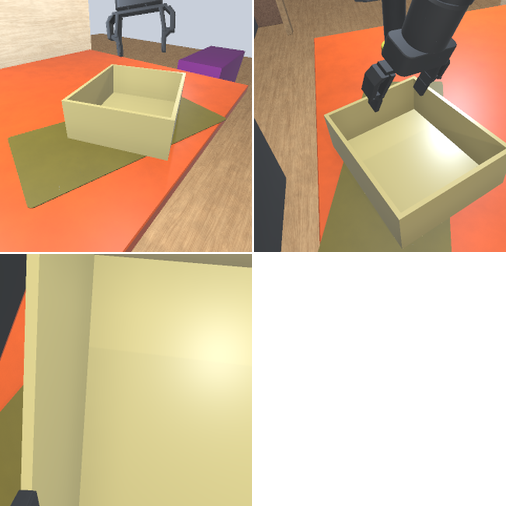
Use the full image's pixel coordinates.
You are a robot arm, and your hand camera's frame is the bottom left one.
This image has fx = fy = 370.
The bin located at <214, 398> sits 27.5 cm from the camera.
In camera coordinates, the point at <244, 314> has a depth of 26.2 cm.
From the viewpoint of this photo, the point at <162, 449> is 29.1 cm away.
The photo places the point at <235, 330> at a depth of 26.5 cm.
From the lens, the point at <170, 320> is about 27.6 cm away.
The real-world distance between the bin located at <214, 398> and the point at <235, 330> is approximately 5.3 cm.
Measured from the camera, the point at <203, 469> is 28.5 cm away.
